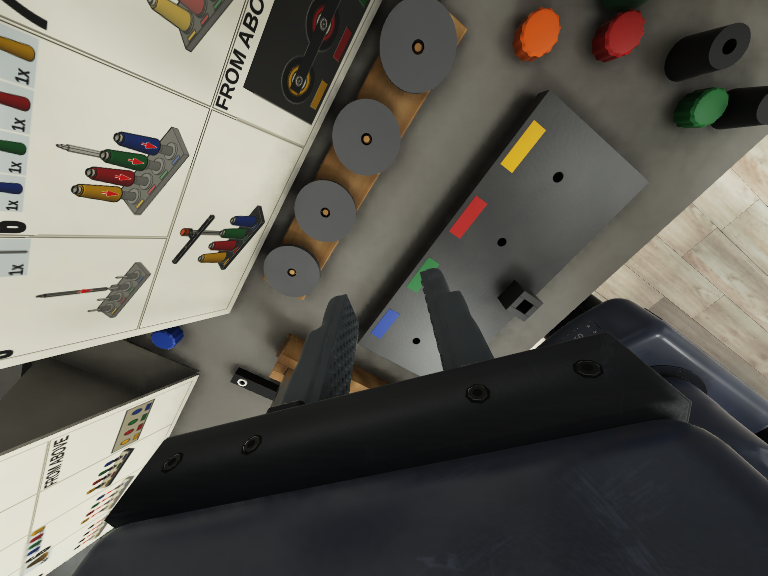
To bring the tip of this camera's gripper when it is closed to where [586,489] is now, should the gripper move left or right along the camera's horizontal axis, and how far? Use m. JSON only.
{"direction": "right", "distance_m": 0.024}

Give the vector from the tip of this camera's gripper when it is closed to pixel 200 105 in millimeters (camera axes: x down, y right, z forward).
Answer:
(-117, -114, 23)

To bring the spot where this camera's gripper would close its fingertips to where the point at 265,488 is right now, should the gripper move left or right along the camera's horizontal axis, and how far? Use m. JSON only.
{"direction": "left", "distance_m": 0.024}

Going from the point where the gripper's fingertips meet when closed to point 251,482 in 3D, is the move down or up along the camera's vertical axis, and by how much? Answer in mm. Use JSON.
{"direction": "down", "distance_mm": 32}

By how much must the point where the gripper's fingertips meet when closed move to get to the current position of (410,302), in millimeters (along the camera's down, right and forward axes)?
(10, 27, 165)

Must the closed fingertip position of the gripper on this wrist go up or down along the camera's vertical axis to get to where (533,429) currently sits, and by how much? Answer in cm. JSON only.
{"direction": "down", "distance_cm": 1.8}

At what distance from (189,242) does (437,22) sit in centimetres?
25.4

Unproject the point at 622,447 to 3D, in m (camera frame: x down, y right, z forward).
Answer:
(0.023, 0.034, 0.042)

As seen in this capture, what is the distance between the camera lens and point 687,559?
0.031 meters

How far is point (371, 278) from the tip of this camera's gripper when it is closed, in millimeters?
178

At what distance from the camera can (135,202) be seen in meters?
0.189

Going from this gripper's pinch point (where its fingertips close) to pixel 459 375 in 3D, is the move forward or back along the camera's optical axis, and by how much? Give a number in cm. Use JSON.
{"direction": "back", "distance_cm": 9.2}

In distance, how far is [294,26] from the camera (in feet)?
0.619

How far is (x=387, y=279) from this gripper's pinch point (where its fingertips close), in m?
0.178

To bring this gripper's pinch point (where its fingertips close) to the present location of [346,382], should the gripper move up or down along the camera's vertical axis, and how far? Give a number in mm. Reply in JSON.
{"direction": "down", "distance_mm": 32}

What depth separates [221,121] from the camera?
0.195 m

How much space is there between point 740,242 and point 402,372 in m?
1.535

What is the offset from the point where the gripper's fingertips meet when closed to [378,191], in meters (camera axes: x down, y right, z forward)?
(-0.101, -0.008, 0.134)

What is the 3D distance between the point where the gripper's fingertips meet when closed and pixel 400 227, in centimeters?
16.6

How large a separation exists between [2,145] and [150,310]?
0.155 metres
